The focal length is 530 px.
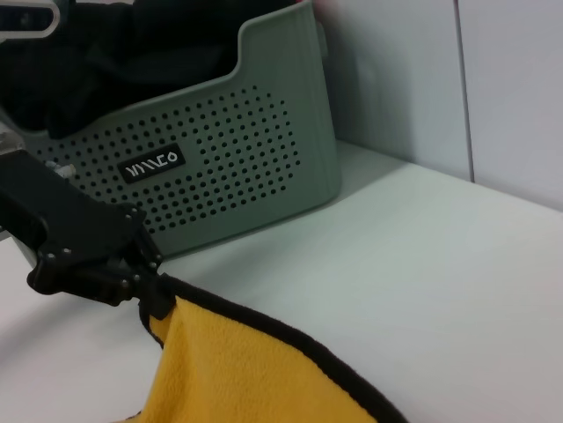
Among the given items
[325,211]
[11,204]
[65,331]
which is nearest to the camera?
[11,204]

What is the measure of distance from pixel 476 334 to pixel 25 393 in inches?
12.85

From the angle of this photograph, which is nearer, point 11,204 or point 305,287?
point 11,204

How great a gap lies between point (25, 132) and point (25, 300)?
17.8cm

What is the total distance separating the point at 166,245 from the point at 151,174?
0.252 ft

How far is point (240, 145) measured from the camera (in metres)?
0.484

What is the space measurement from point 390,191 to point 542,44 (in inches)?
7.94

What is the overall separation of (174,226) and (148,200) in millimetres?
36

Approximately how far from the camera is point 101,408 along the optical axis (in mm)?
367

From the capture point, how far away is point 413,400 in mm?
313

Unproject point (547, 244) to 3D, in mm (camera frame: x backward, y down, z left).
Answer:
(-411, 24, -199)

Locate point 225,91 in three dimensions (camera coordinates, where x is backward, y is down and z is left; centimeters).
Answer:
(-45.8, -10.5, 5.3)

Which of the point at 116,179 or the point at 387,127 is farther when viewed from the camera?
the point at 387,127

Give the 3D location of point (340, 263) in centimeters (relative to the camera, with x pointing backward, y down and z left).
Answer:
(-45.1, 4.3, -4.5)

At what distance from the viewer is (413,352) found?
1.132 feet

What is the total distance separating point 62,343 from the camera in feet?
1.463

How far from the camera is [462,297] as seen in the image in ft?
1.247

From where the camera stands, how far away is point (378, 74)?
560mm

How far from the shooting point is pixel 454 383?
1.038 feet

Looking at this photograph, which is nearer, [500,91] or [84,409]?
[84,409]

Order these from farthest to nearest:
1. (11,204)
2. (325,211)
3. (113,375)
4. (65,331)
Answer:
(325,211), (65,331), (113,375), (11,204)

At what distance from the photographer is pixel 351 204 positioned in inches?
21.16

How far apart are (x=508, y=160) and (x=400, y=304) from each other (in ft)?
0.578
